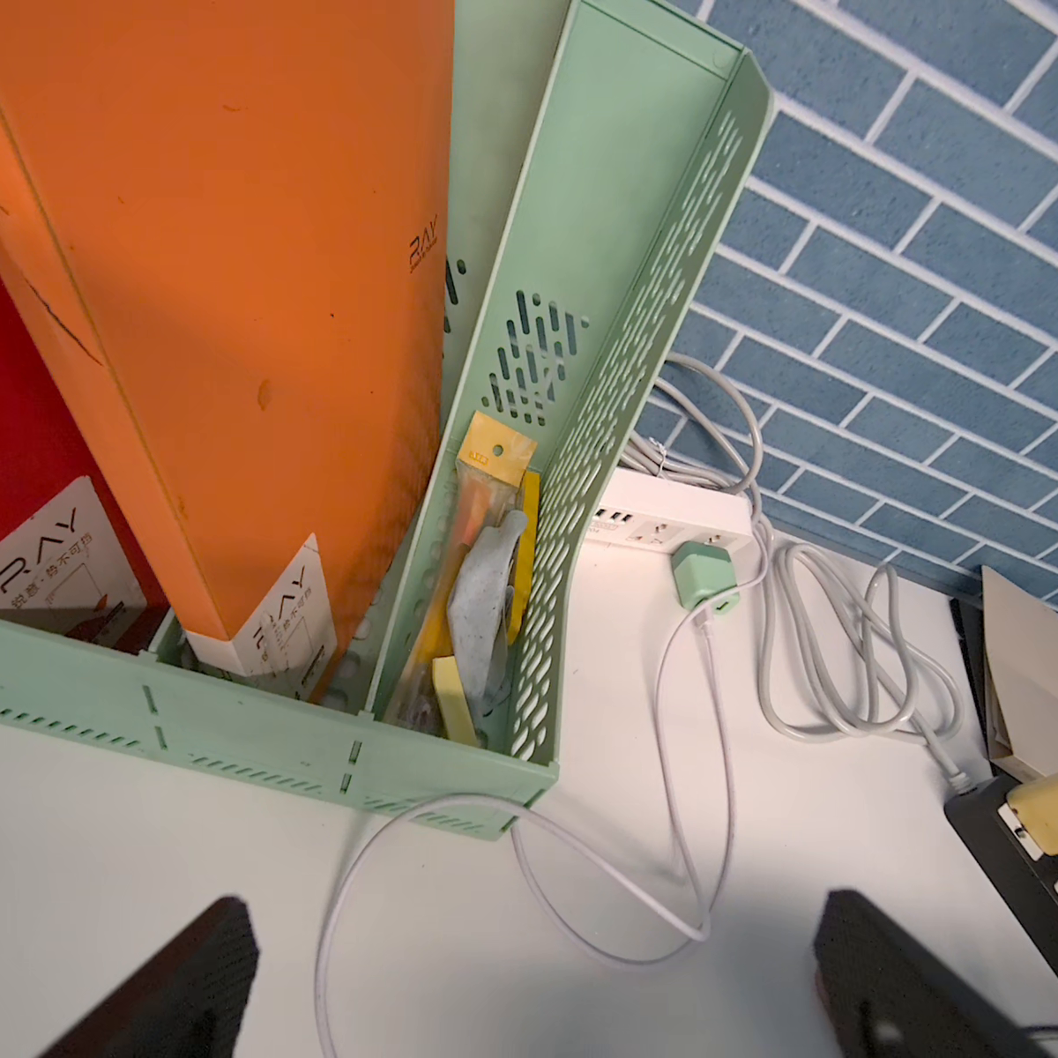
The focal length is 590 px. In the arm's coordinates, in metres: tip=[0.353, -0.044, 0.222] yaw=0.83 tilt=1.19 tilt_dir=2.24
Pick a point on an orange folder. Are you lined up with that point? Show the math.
Orange folder: pixel (199, 160)
Spot straight below the gripper: (351, 1015)
Offset right in the image ≈ -0.099 m
Offset up in the image ≈ 0.150 m
Image right, in the arm's axes = (cos(yaw), sin(yaw)) = (cos(0.83), sin(0.83)) = (0.675, 0.738)
Image up, in the arm's axes = (-sin(yaw), cos(yaw)) = (-0.738, 0.675)
Move = offset right × image right + offset up × image up = -0.099 × (0.675, 0.738) + 0.150 × (-0.738, 0.675) = (-0.178, 0.028) m
Target = tip + move = (0.353, -0.044) + (-0.178, 0.028) = (0.175, -0.016) m
Distance to move = √((-0.178)² + 0.028²) = 0.180 m
Lined up (within 0.02 m)? 0.180 ≥ 0.02, so no
